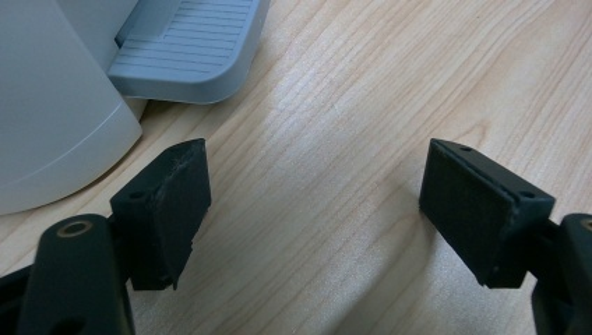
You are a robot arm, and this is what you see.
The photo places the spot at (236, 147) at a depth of 0.114 m.
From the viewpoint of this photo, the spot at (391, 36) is 0.138 m away.
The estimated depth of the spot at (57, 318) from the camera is 0.045 m.
